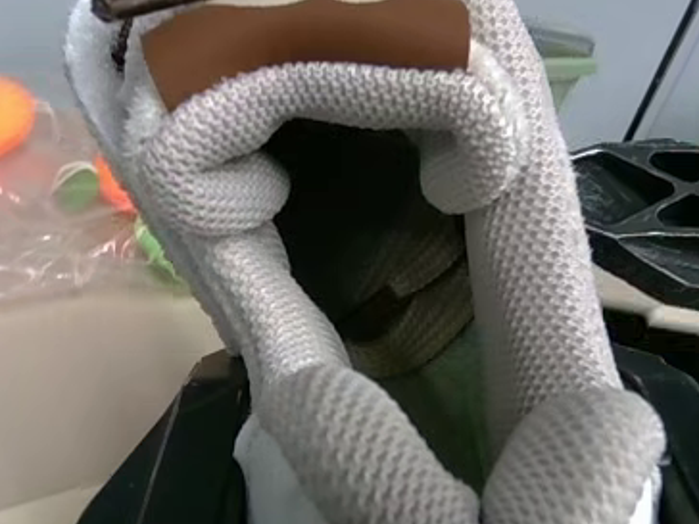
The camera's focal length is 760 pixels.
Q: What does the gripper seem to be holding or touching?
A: A light grey mesh shoe
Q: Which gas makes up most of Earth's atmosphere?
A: Nitrogen
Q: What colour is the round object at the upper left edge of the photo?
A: The round object is orange.
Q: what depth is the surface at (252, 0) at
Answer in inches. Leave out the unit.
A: 2.8
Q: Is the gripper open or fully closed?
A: Open, at least partly
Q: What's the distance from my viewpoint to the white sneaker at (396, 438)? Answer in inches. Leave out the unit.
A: 2.3
